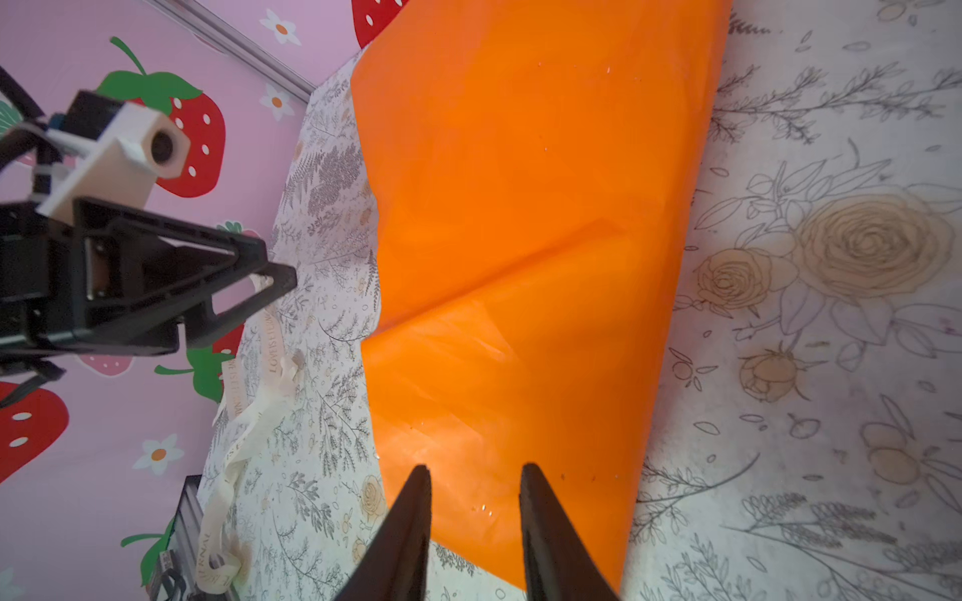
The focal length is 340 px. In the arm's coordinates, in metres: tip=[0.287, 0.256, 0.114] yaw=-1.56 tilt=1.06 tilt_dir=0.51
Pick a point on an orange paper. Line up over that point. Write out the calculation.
Orange paper: at (532, 109)
Going straight down, the gripper lands at: (568, 472)
Gap right in the picture ≈ 0.009 m (as if seen from straight overhead; perspective puts the point's pixel left of the landing spot)
Gap up in the picture ≈ 0.167 m
Picture right, in the arm's axes = (cos(yaw), sin(yaw)) = (cos(-1.56), sin(-1.56)) = (0.011, -1.000)
Picture up, in the arm's axes = (-sin(yaw), cos(yaw)) = (1.000, 0.011)
Move = gap right * picture right + gap up * picture up = 0.009 * (0.011, -1.000) + 0.167 * (1.000, 0.011) = (0.167, -0.007) m
Goal = tip + move = (0.287, 0.256) + (0.167, -0.007) = (0.454, 0.249) m
Length of the move = sqrt(0.167^2 + (-0.007)^2) = 0.167 m
Lined up already (within 0.02 m)? 0.167 >= 0.02, so no
